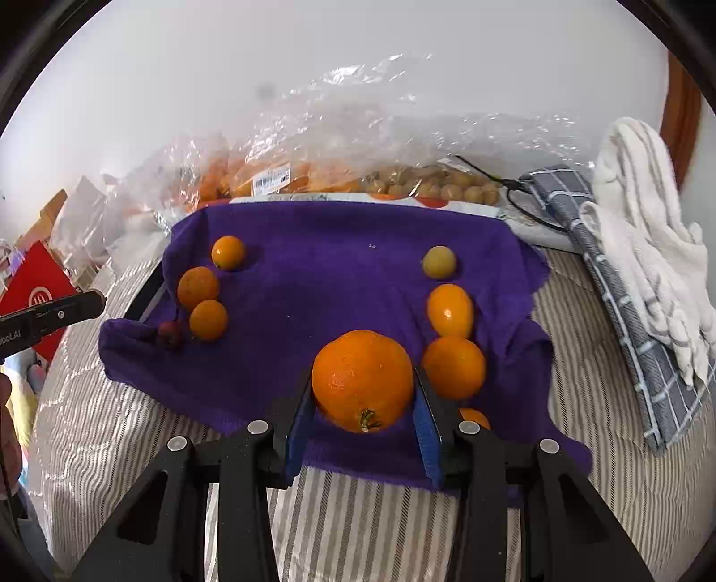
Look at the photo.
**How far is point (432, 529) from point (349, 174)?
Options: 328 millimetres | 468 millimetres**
328 millimetres

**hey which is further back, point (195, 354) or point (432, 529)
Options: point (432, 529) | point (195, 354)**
point (195, 354)

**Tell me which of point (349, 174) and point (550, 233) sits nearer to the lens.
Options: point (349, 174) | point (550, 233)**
point (550, 233)

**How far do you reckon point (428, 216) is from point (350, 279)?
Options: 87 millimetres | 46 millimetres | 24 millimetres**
87 millimetres

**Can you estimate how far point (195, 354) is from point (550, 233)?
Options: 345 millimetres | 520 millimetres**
345 millimetres

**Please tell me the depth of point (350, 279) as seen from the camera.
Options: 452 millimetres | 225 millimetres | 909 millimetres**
225 millimetres

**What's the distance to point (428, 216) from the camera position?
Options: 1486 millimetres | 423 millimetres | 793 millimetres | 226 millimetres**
226 millimetres

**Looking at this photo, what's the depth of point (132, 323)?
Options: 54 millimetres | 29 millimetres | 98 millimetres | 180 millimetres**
180 millimetres

